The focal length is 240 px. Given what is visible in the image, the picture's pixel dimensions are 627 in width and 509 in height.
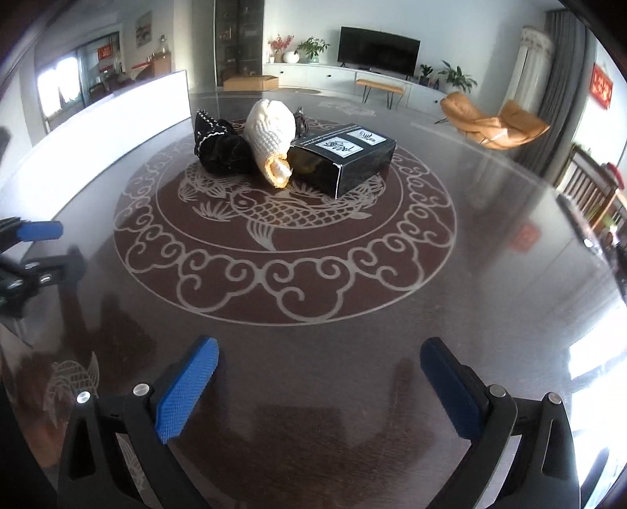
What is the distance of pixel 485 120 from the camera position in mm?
1126

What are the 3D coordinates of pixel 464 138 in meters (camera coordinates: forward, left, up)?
(0.381, -0.304, 0.273)

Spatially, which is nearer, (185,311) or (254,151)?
(185,311)

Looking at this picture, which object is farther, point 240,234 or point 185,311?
point 240,234

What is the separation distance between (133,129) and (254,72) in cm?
316.4

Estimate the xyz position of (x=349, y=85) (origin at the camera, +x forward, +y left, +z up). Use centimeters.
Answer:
(207.4, -34.9, 203.1)

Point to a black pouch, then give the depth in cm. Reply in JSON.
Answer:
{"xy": [221, 147], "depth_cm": 17.4}

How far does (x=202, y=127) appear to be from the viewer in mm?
182

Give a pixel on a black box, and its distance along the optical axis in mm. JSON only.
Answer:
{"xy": [349, 157], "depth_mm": 172}

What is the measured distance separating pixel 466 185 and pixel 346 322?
242mm

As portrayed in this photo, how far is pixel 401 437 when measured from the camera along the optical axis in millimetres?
91

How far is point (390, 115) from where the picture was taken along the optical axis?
0.385 m

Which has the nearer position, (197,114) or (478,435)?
(478,435)

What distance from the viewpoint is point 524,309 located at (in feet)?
0.461

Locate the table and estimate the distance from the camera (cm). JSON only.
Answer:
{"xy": [392, 313], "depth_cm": 13.4}

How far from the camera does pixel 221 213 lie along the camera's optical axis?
174 mm

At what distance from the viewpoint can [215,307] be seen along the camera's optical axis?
0.127m

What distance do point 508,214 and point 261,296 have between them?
0.289 meters

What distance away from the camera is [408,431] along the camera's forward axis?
0.094 metres

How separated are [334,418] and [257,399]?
0.037 m
